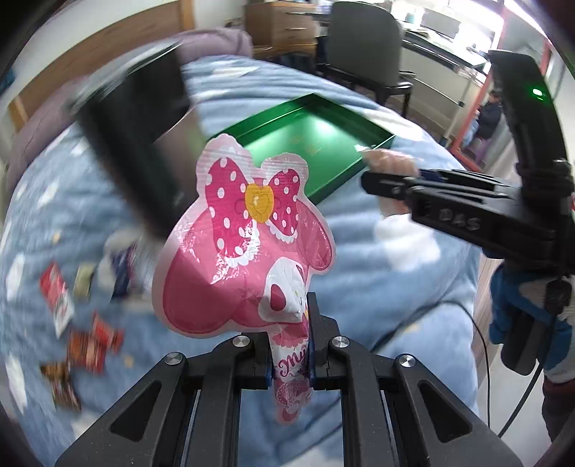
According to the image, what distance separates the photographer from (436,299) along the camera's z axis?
0.837 ft

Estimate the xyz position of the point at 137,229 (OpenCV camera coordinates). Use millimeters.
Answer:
(-236, -21, 286)

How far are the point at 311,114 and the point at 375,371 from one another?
1.616 ft

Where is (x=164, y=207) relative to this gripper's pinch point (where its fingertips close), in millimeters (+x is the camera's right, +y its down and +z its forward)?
(-101, -64, 29)

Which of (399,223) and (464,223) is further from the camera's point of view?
(399,223)

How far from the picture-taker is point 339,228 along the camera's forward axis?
0.289 m

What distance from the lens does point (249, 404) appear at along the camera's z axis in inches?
7.50

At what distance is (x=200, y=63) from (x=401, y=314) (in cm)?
118.9

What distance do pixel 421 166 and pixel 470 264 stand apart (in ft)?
0.696

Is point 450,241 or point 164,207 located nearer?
point 164,207

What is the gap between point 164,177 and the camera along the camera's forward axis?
0.619ft

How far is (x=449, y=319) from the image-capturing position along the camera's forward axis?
0.781ft

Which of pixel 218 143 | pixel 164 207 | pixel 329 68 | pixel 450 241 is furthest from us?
pixel 329 68

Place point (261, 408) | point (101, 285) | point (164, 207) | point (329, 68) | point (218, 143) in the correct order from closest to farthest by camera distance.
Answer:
point (218, 143) → point (164, 207) → point (261, 408) → point (101, 285) → point (329, 68)

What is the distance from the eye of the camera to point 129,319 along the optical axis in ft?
0.722

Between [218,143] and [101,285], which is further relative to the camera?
[101,285]

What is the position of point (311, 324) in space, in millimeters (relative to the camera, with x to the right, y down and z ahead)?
(10, 34, 86)

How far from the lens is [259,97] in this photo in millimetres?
464

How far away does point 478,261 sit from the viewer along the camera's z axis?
0.299 meters

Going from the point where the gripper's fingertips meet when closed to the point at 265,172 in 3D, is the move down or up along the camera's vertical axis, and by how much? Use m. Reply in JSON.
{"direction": "up", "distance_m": 0.063}

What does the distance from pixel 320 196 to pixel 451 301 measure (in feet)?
0.839

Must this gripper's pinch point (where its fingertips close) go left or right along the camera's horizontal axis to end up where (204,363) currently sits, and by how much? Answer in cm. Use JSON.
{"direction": "left", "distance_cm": 3.0}

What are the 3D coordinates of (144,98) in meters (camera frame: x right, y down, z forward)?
(-0.115, -0.115, 0.120)

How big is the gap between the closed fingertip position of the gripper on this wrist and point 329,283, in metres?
0.130

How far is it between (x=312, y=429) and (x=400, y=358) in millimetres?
204

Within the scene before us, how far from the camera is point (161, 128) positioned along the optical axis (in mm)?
155

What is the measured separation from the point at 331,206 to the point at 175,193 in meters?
0.207
